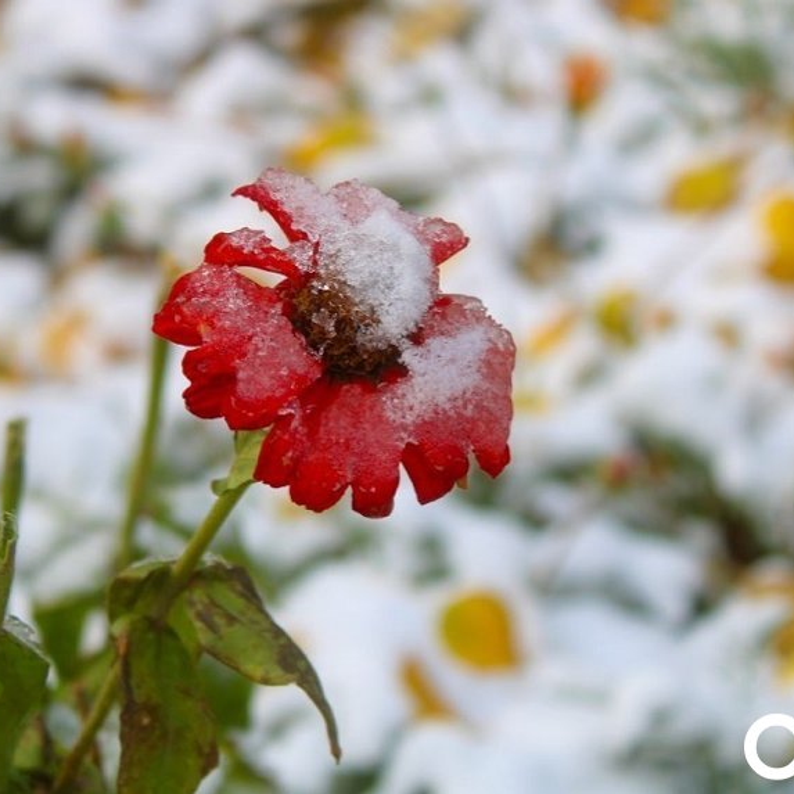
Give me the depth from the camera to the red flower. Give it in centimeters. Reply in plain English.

The red flower sits 34.9 centimeters from the camera.

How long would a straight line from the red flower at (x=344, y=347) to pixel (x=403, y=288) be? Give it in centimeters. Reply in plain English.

The direct distance between the red flower at (x=344, y=347) and pixel (x=403, y=288) works out to 1.4 centimeters.

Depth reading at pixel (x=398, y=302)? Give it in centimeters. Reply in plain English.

The camera sees pixel (x=398, y=302) at a depth of 35.2 centimeters.

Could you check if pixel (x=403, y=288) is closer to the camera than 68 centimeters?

yes

